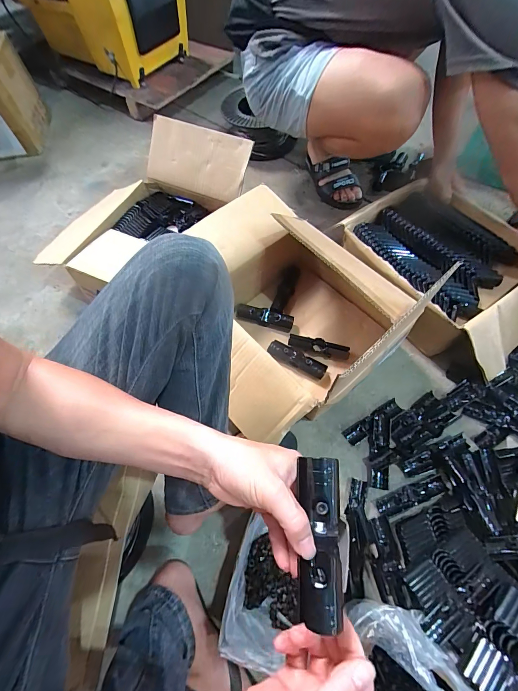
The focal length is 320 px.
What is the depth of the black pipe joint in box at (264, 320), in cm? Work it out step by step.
Endpoints: (235, 309), (293, 325)
Actual size ~ 13.9 cm
Size in the image = sqrt((293 - 235)**2 + (325 - 309)**2) = 60 px
Distance = focal length * actual size / size in the image = 320 * 13.9 / 60 = 74.1 cm
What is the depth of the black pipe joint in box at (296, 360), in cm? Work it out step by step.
Endpoints: (268, 346), (325, 374)
Actual size ~ 13.5 cm
Size in the image = sqrt((325 - 268)**2 + (374 - 346)**2) = 64 px
Distance = focal length * actual size / size in the image = 320 * 13.5 / 64 = 67.5 cm
